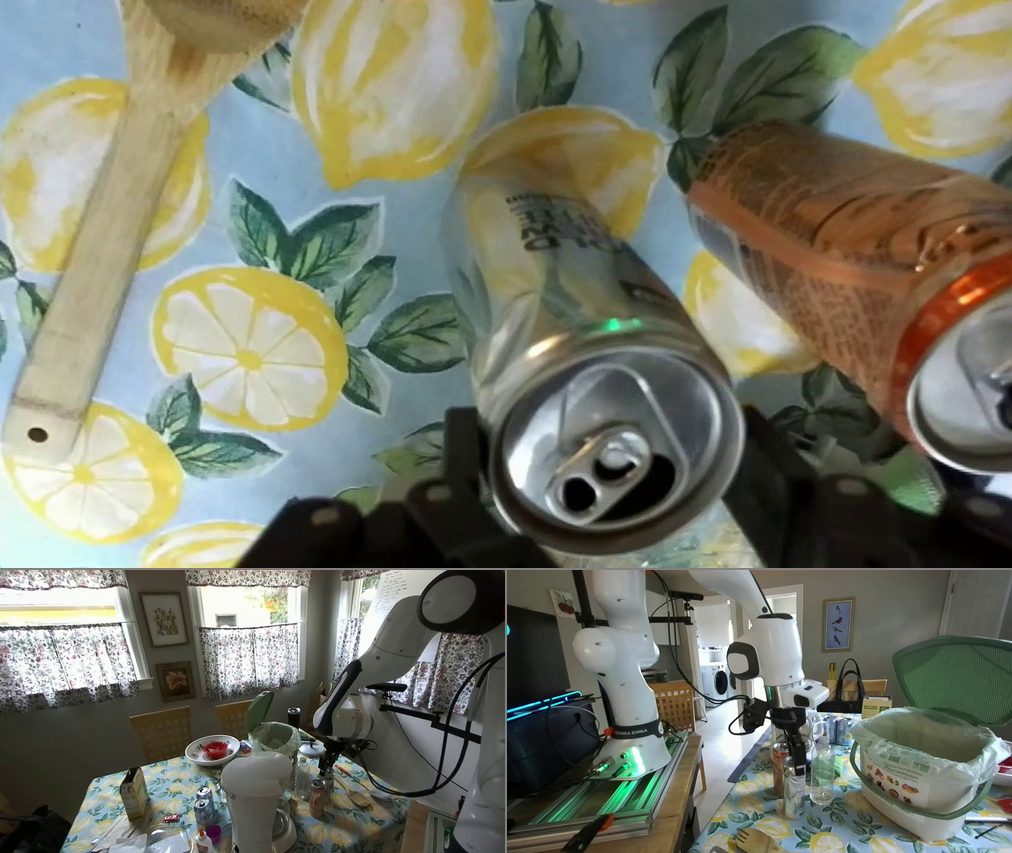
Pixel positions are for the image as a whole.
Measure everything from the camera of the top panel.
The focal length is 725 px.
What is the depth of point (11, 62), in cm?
24.1
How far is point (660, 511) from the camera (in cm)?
15.9
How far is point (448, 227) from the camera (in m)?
0.264
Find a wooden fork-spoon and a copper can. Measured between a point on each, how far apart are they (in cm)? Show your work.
Wooden fork-spoon: pixel (93, 267), depth ≈ 27.1 cm
Copper can: pixel (903, 237), depth ≈ 16.8 cm
Gap across the image ≈ 24.1 cm
Depth gap = 27.1 - 16.8 = 10.3 cm
Total distance = √(gap across the image² + depth gap²) = √(24.1² + 10.3²) = 26.2 cm
